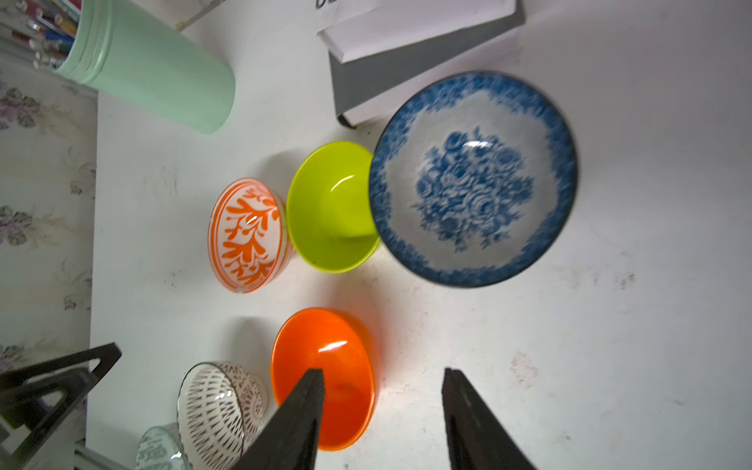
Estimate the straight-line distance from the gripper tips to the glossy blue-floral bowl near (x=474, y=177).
6.0 inches

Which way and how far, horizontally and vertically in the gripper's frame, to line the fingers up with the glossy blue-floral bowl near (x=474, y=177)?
2.8 inches right / 1.4 inches up

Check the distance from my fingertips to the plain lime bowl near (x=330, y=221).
8.1 inches

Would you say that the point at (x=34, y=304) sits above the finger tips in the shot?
yes

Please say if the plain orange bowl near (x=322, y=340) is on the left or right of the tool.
left

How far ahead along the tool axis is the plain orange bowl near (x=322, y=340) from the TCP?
5.2 inches

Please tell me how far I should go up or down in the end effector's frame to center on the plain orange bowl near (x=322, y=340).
4.8 inches down

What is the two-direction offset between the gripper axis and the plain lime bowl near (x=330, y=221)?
2.1 inches left / 1.1 inches down

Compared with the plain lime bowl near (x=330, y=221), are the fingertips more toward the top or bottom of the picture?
bottom

